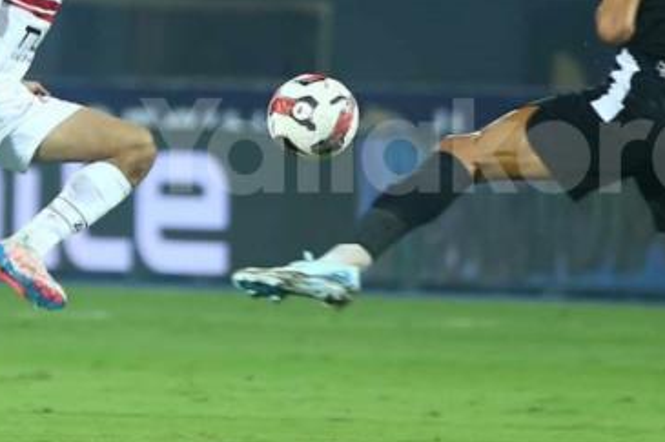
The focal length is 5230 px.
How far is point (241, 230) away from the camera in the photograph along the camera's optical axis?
36.8 m

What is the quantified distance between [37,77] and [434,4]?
4.93m

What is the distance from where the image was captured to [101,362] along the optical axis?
26776 mm

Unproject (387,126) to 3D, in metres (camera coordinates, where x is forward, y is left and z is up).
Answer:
(36.49, -0.38, 0.66)

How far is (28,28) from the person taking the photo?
18.7 meters

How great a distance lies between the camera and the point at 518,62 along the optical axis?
156 feet

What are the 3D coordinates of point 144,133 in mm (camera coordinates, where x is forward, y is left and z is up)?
(19233, 689, 321)

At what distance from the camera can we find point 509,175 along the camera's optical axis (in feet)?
52.6

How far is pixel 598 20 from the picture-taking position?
16.0 metres

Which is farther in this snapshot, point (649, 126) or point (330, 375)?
point (330, 375)

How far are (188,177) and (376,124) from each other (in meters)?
1.44

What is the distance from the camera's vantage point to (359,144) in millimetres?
36406

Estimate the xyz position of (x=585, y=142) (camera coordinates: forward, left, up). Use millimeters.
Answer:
(16127, -781, 242)

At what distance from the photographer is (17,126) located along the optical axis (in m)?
18.7

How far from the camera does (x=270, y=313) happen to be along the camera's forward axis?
113 feet

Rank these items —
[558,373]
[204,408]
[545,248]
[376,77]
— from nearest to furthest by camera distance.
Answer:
[204,408], [558,373], [545,248], [376,77]

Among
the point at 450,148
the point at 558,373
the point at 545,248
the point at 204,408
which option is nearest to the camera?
the point at 450,148

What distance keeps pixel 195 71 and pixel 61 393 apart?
25.6 metres

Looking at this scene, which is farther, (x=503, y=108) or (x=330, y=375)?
(x=503, y=108)

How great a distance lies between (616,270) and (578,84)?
34.5 ft

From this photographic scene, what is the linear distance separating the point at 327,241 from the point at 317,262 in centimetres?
2147

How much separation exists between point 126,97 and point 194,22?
975 centimetres

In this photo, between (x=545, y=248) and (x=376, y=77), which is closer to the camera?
(x=545, y=248)
